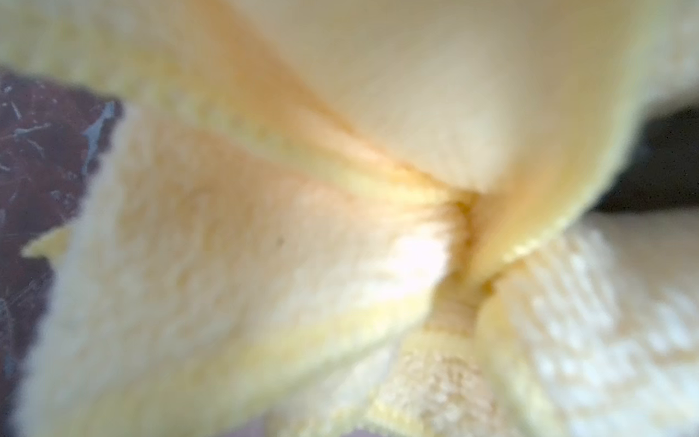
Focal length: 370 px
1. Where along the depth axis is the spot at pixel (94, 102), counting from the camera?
Approximately 4.3 inches
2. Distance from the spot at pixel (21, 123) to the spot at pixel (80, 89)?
Approximately 0.8 inches
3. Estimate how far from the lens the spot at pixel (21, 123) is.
Approximately 4.3 inches
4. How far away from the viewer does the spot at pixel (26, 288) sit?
Approximately 4.2 inches
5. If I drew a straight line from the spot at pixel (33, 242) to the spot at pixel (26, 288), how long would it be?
Approximately 0.5 inches
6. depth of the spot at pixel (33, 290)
Approximately 4.2 inches
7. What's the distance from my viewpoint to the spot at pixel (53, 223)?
Approximately 4.3 inches
